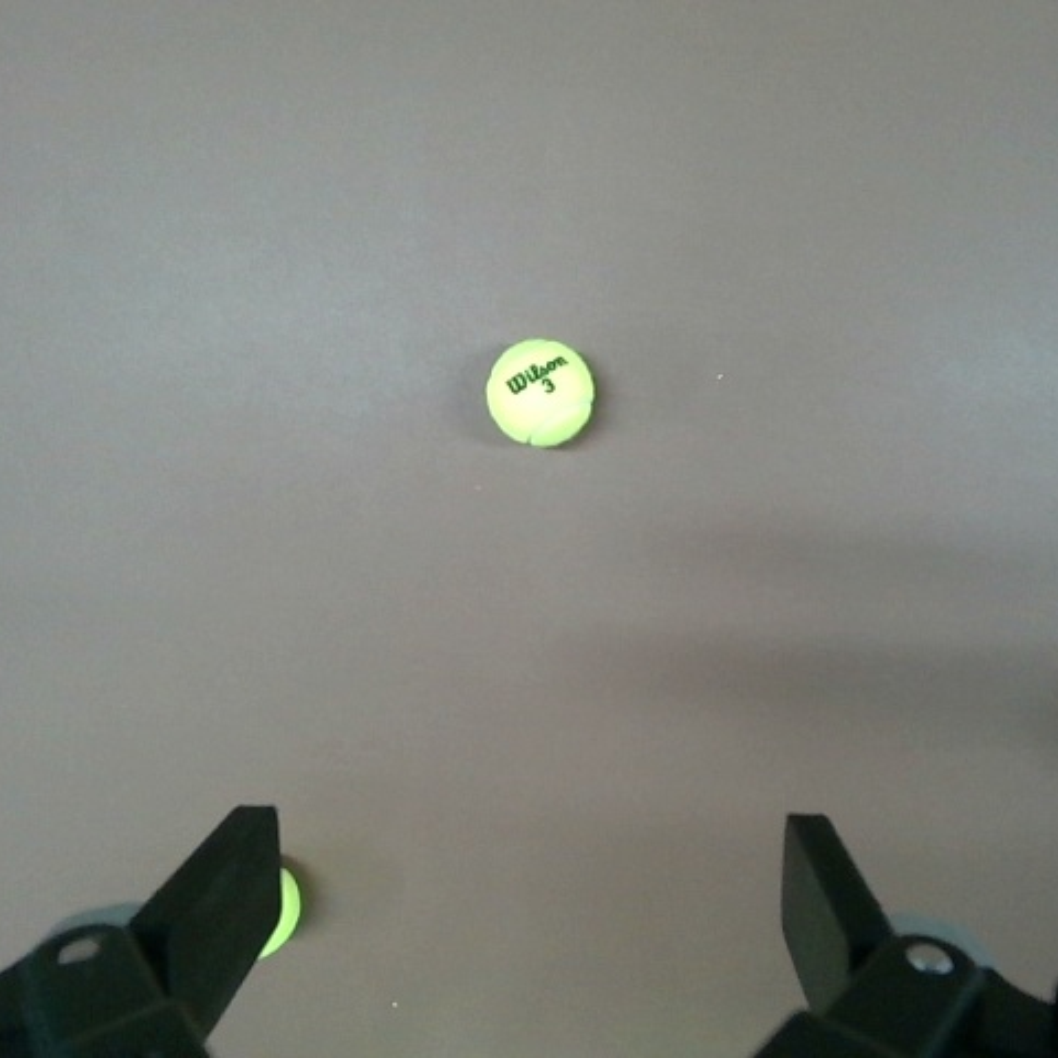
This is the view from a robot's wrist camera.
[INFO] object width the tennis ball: 7 cm
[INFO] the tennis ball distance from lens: 53 cm
